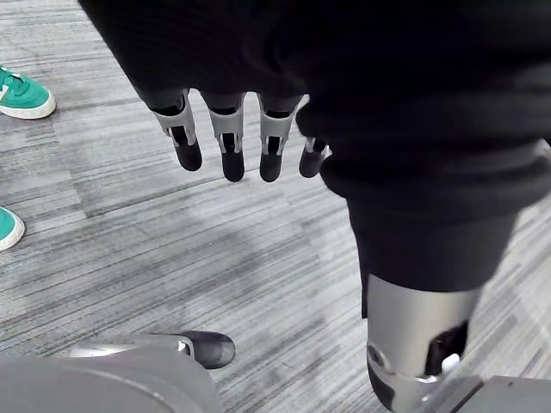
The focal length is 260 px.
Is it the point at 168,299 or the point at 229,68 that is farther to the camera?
the point at 168,299

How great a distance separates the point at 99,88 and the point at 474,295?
0.778 m

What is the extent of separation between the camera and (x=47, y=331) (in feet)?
1.435

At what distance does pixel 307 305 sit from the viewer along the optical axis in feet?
1.916

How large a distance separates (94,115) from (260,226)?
442 mm

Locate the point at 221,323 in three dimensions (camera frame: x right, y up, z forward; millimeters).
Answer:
(-122, -217, 521)

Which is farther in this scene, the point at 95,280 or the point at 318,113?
the point at 95,280

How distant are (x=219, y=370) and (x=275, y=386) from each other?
113 mm

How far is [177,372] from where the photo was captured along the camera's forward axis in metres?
0.239

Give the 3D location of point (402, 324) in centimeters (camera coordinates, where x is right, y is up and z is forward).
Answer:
(3.4, -3.1, 7.4)

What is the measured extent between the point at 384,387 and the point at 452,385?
711mm

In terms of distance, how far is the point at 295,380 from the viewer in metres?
0.522

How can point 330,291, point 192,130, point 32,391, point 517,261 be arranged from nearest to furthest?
1. point 192,130
2. point 32,391
3. point 330,291
4. point 517,261

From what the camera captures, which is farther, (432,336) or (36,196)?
(36,196)

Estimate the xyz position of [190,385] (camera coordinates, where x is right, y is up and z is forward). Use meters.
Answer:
(-0.085, -0.157, 0.240)

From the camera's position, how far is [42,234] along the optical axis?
47.7 centimetres

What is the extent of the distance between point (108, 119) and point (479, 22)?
0.713 m

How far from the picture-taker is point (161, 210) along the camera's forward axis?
1.843 feet

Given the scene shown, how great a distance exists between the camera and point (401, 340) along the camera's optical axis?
0.078m

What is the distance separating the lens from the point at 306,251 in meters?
0.633

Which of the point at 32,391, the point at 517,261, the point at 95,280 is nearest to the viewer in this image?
the point at 32,391

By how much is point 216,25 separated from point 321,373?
619 mm

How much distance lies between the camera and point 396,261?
0.063 m
